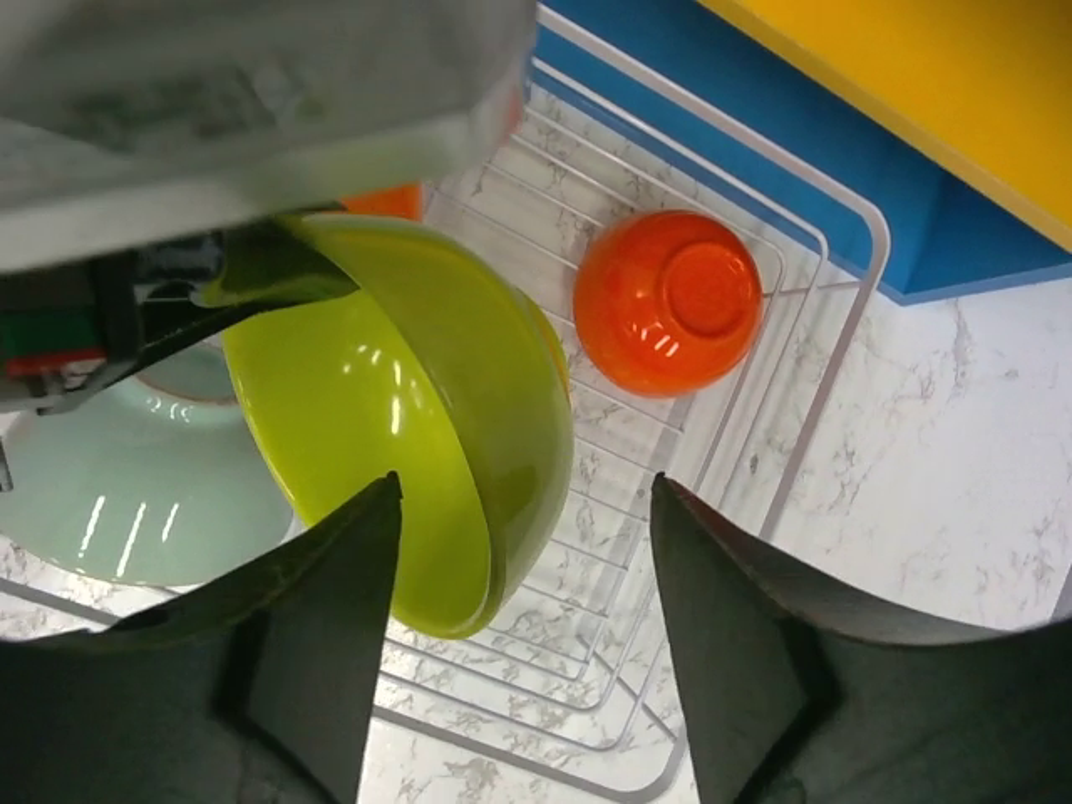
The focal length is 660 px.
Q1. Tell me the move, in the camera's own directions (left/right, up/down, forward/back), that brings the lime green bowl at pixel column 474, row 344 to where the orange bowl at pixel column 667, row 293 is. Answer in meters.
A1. right: 0.079, up: 0.044, forward: 0.201

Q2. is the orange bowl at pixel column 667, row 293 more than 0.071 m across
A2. Yep

